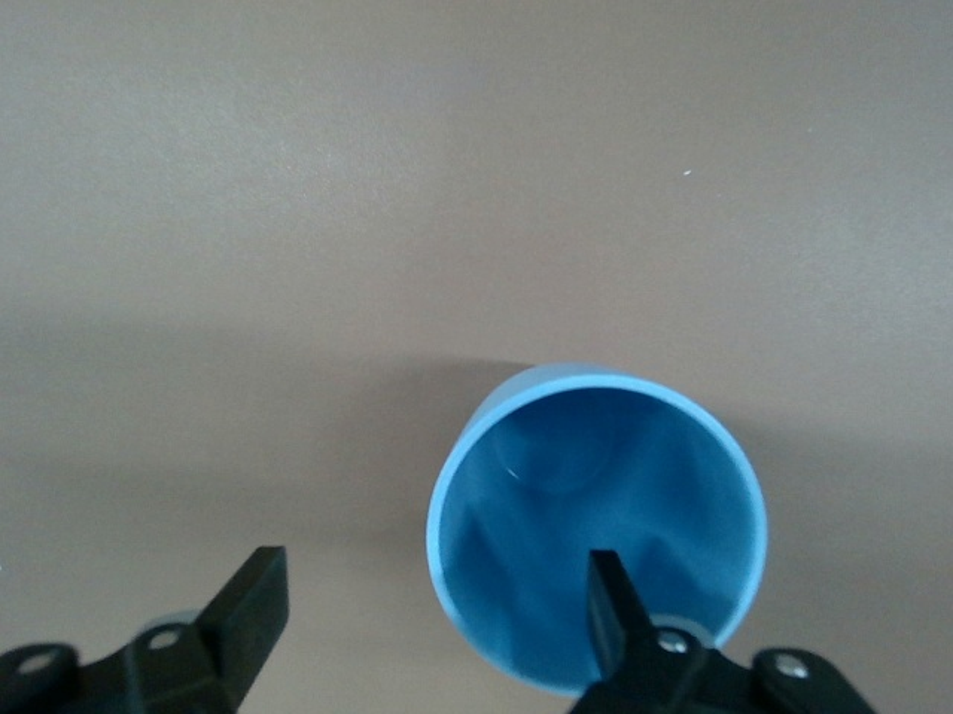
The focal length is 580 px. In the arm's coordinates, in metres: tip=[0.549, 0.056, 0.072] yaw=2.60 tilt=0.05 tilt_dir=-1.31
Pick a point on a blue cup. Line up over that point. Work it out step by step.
Blue cup: pixel (577, 460)
Spot straight below the gripper: (442, 568)
Gap right in the picture ≈ 0.049 m
Gap up in the picture ≈ 0.012 m
Picture right, in the arm's axes = (cos(yaw), sin(yaw)) = (cos(2.60), sin(2.60)) = (-0.857, 0.516)
Picture up, in the arm's axes = (-sin(yaw), cos(yaw)) = (-0.516, -0.857)
Move = gap right × picture right + gap up × picture up = 0.049 × (-0.857, 0.516) + 0.012 × (-0.516, -0.857) = (-0.048, 0.015) m
New position = tip + move = (0.549, 0.056) + (-0.048, 0.015) = (0.501, 0.071) m
Length of the move = √((-0.048)² + 0.015²) = 0.050 m
Lined up before the move (within 0.02 m)? 0.050 ≥ 0.02, so no
